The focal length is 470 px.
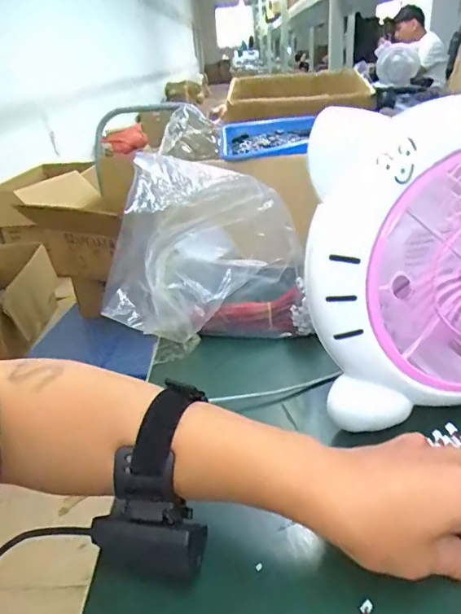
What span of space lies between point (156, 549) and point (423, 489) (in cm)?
16.4

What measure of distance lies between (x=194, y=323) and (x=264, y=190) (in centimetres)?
15.9

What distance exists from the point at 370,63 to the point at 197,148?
82.71 inches

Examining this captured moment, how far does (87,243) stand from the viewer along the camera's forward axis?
1.266 m

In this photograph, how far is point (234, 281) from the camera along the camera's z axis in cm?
50.0

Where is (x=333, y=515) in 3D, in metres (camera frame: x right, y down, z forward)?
(0.054, 0.110, 0.250)

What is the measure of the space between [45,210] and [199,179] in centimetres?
79.5

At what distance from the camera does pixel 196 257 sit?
0.542m

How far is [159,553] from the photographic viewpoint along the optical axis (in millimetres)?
295

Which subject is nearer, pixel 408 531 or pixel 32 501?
pixel 408 531

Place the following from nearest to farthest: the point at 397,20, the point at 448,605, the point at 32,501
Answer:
the point at 448,605 < the point at 32,501 < the point at 397,20

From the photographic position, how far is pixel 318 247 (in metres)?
0.341

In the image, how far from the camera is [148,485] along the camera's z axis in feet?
0.912

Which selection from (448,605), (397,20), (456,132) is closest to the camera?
(448,605)

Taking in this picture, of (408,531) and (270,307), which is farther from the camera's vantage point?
(270,307)

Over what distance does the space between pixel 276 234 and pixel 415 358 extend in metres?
0.180

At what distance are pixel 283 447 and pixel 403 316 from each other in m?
0.199

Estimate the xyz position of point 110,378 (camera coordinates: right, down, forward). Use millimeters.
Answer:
(-76, 45, 300)

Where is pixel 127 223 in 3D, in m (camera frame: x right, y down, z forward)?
(-0.094, -0.076, 0.431)

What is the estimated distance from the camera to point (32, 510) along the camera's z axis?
1146 mm

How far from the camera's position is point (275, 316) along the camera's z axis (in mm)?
533

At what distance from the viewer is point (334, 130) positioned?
1.076ft

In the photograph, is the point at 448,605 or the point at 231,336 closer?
the point at 448,605
